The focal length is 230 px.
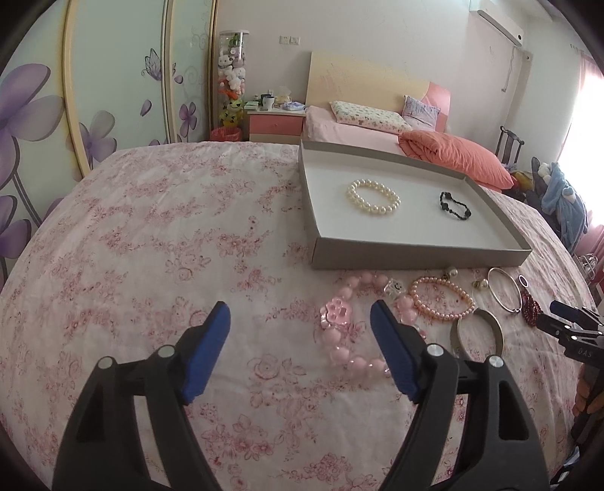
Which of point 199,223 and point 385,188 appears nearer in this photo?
point 199,223

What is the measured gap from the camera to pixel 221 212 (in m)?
0.227

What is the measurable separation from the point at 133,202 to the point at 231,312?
0.649 feet

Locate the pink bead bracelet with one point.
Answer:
[349, 329]

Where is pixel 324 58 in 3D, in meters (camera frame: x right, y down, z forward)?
(0.207, -1.623, 1.514)

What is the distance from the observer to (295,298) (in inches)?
6.59

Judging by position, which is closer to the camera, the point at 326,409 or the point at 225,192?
the point at 326,409

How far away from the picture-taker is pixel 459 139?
108.5 cm

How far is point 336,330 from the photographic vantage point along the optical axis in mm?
144

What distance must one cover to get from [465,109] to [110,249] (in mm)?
3053

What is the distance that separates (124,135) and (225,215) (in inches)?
39.98

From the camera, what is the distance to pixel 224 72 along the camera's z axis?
143.1cm

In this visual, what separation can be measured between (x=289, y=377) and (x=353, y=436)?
2.21 inches

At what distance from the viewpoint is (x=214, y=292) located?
0.529 ft

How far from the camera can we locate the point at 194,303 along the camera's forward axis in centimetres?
15.2

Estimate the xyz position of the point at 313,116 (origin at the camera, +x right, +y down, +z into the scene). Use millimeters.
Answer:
(98, -1009, 1596)

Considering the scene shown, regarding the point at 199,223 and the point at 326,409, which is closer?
the point at 326,409

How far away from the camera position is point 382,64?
153.2 cm
